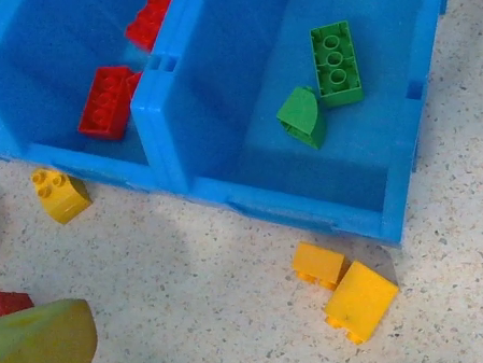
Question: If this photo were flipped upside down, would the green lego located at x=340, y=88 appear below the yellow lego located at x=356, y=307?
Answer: Yes

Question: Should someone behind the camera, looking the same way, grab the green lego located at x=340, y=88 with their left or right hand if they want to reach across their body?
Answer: Left

